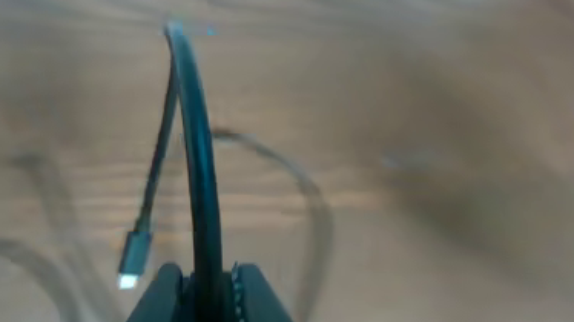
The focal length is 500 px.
sensor-to-point (x=389, y=6) distance (inches) = 25
closer to viewer point (x=240, y=141) vs point (x=181, y=258) = point (x=181, y=258)
point (x=545, y=80) depth from viewpoint (inches) = 30
point (x=316, y=239) depth from viewpoint (inches) = 19
distance between point (x=533, y=40) and point (x=181, y=258) (inches) = 25
point (x=364, y=57) depth from viewpoint (inches) = 23
point (x=364, y=57)–point (x=240, y=141) distance (inches) = 8
point (x=533, y=40) depth value (inches) = 31
